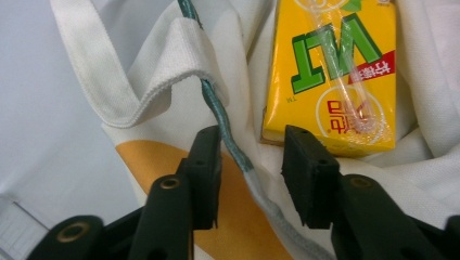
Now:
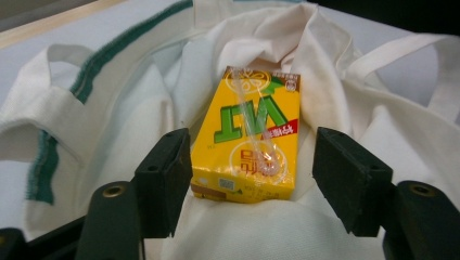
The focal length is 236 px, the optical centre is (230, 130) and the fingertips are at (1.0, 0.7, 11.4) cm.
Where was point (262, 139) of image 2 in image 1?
[350, 83]
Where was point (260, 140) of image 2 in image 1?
[349, 84]
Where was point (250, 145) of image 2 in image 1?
[336, 93]
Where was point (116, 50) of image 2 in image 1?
out of view
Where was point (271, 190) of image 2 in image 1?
[366, 149]
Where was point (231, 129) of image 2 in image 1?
[310, 71]
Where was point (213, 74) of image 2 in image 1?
out of view
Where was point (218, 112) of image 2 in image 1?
[290, 46]
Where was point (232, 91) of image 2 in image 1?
[302, 9]
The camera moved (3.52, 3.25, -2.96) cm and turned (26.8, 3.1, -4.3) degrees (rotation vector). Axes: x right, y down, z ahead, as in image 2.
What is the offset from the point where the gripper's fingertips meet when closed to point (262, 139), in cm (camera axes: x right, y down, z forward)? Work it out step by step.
Same point in image 1: (350, 83)
Lens distortion: small
Without the rotation = (350, 83) rotated by (-26.8, -3.1, 4.3) degrees = (336, 204)
Parallax in x = 336 - 262 = 74 px
Pixels from centre = 336 - 230 = 106 px
Depth = (focal length × move right - pixels from centre × move ahead) / parallax = (236 × 3.52 - 106 × (-2.96)) / 74 = (830.72 - (-313.76)) / 74 = 1144.48 / 74 = 15.5 cm
Right of the camera = (x - centre x) × depth / focal length = (262 - 230) × 15.5 / 236 = 2.1 cm
Down from the camera = (y - centre y) × depth / focal length = (139 - 130) × 15.5 / 236 = 0.6 cm
From the fingertips = (right, down, depth) - fingertips = (2.1, 0.6, 15.5) - (1.0, 0.7, 11.4) = (1.1, -0.1, 4.1) cm
Between the fingers? no
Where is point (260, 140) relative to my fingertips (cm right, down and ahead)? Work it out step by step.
Same point in image 1: (349, 84)
Lens distortion: small
Without the rotation = (349, 84) rotated by (-26.8, -3.1, 4.3) degrees = (335, 205)
Parallax in x = 335 - 260 = 75 px
Pixels from centre = 335 - 230 = 105 px
Depth = (focal length × move right - pixels from centre × move ahead) / parallax = (236 × 3.52 - 105 × (-2.96)) / 75 = (830.72 - (-310.8)) / 75 = 1141.52 / 75 = 15.2 cm
Right of the camera = (x - centre x) × depth / focal length = (260 - 230) × 15.2 / 236 = 1.9 cm
Down from the camera = (y - centre y) × depth / focal length = (140 - 130) × 15.2 / 236 = 0.6 cm
From the fingertips = (right, down, depth) - fingertips = (1.9, 0.6, 15.2) - (1.0, 0.7, 11.4) = (0.9, -0.1, 3.8) cm
Between the fingers? no
